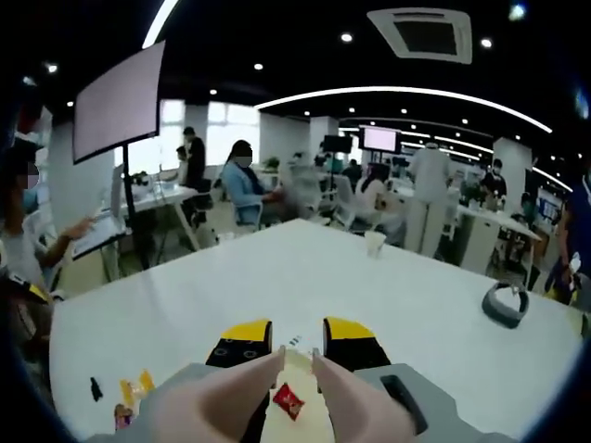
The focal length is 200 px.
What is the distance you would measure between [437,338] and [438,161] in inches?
72.07

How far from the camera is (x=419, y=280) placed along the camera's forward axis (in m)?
0.502

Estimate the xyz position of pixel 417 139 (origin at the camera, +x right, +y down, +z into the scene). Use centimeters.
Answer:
(370.2, -256.3, 481.3)

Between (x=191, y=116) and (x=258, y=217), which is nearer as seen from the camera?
(x=258, y=217)

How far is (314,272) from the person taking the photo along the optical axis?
55.8 cm

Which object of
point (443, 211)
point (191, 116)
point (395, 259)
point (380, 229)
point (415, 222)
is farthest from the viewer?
point (191, 116)

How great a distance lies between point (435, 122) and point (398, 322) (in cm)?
592.4

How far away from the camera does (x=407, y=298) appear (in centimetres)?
42.7

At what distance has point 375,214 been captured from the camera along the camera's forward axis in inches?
79.17

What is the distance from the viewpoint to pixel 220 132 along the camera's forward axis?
4.367m

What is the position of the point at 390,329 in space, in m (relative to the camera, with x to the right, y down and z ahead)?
(0.201, 0.229, 0.337)

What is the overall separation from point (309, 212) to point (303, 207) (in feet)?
0.269

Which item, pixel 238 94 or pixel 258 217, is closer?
pixel 258 217

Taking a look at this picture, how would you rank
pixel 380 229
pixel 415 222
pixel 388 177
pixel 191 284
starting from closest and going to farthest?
pixel 191 284, pixel 415 222, pixel 380 229, pixel 388 177

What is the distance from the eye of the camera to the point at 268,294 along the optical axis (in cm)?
45.6

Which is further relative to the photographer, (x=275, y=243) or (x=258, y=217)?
(x=258, y=217)

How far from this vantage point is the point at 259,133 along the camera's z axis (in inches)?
202.53

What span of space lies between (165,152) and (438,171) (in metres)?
4.854

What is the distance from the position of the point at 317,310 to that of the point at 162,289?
0.410 meters

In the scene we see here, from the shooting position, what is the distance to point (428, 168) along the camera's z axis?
157.7 centimetres

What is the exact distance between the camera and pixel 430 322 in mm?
332

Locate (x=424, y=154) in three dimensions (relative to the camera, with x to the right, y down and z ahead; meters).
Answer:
(1.291, -0.692, 1.587)

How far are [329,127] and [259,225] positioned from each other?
4716mm
